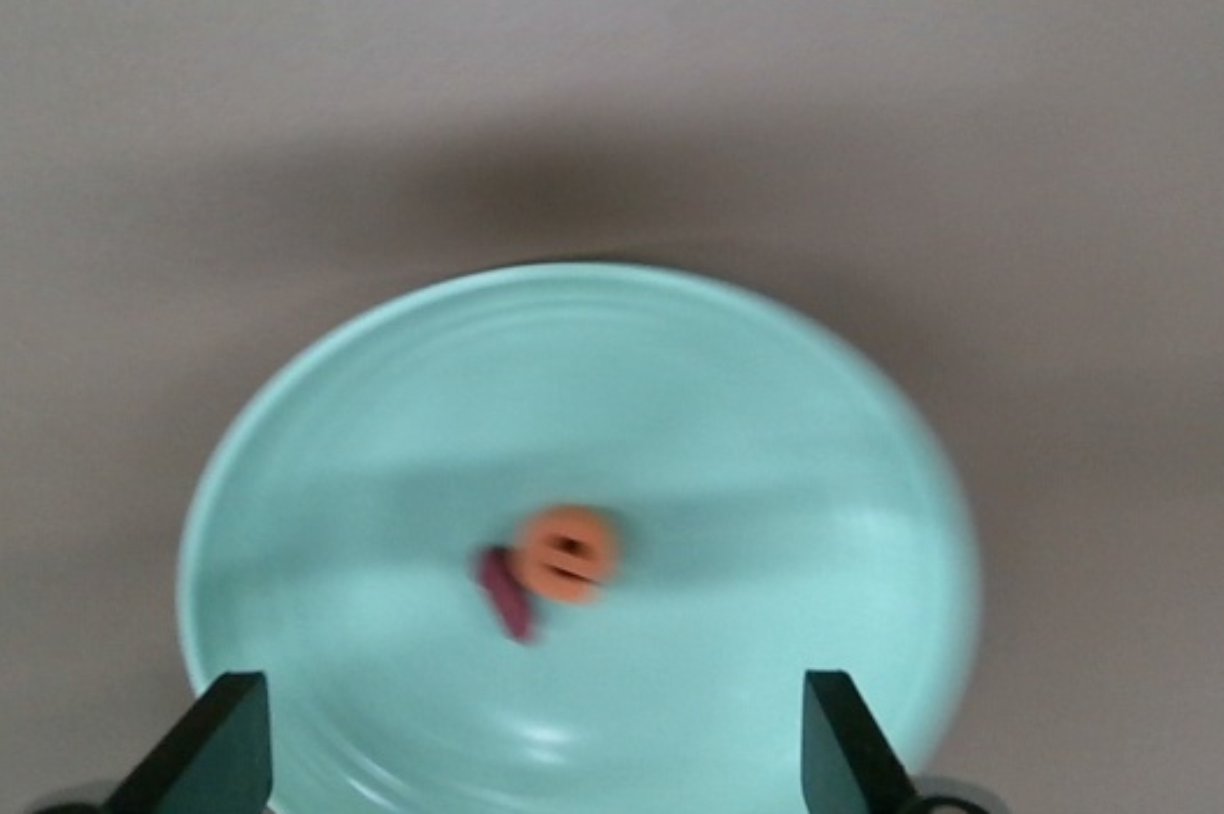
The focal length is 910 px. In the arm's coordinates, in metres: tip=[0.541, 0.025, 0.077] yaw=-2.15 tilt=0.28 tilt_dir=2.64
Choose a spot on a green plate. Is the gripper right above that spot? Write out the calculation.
Green plate: at (617, 757)
Where the gripper would land: (548, 483)
Error right in the image ~ 0.017 m
Error up in the image ~ -0.088 m
Image right, in the arm's axes = (cos(yaw), sin(yaw)) = (cos(-2.15), sin(-2.15)) = (-0.547, -0.837)
Image up, in the arm's axes = (-sin(yaw), cos(yaw)) = (0.837, -0.547)
Move = error right * image right + error up * image up = 0.017 * (-0.547, -0.837) + (-0.088) * (0.837, -0.547) = (-0.083, 0.034) m
New position = tip + move = (0.541, 0.025) + (-0.083, 0.034) = (0.458, 0.059) m
Length of the move = sqrt((-0.083)**2 + 0.034**2) = 0.090 m
Lined up (within 0.02 m)? 0.090 >= 0.02, so no
